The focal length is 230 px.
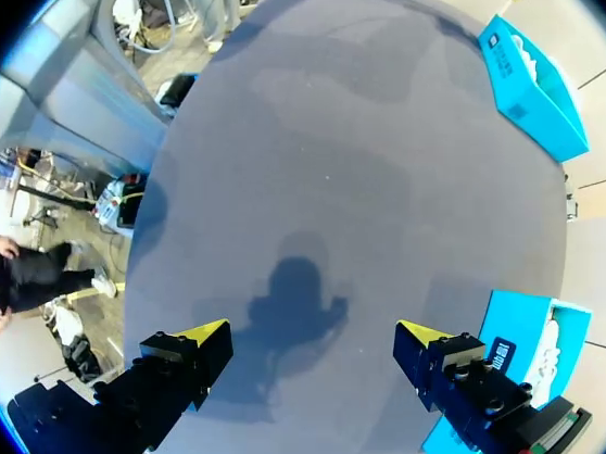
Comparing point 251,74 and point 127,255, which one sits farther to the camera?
point 127,255

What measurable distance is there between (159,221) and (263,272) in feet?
0.650

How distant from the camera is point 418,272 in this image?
0.999 feet

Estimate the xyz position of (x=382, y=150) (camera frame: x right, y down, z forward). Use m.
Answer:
(0.122, -0.121, 0.327)

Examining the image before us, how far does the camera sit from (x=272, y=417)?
11.15 inches

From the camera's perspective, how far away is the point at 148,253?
0.320 metres

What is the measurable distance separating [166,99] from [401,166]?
3.427ft

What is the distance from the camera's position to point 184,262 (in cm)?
31.6

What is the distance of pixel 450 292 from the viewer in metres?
0.298

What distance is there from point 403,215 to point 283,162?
193 millimetres

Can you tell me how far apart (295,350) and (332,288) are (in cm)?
10.8

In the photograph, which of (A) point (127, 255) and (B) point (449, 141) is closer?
(B) point (449, 141)

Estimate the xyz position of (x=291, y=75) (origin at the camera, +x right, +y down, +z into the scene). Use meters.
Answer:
(-0.024, -0.274, 0.348)

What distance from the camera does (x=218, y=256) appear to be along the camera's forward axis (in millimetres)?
316

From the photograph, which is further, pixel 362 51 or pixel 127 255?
pixel 127 255

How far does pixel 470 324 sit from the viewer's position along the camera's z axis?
289mm

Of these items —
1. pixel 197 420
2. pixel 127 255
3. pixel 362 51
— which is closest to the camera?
pixel 197 420

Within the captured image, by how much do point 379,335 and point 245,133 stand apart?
37.2cm

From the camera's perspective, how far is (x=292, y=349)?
298 millimetres

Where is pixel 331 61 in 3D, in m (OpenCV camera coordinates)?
(0.050, -0.318, 0.351)

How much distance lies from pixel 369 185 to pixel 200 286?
0.962ft

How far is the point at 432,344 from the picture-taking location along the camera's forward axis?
2.86 inches

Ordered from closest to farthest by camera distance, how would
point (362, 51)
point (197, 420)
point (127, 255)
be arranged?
point (197, 420), point (362, 51), point (127, 255)
